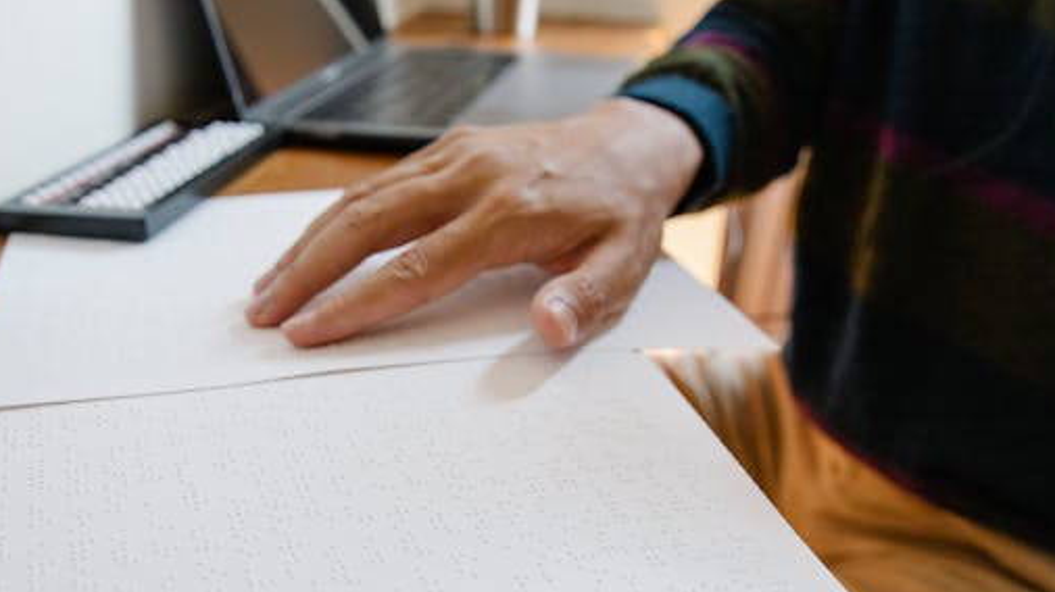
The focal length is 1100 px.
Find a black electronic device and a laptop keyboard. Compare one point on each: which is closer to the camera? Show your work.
Black electronic device: at (136, 182), depth ~ 48.5 cm
Laptop keyboard: at (415, 88), depth ~ 67.5 cm
Depths: 48.5 < 67.5
Closer to the camera: black electronic device
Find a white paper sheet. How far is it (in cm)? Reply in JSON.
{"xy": [209, 330], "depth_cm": 38.0}
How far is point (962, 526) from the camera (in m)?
0.50
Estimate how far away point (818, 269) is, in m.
0.61
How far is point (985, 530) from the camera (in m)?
0.49
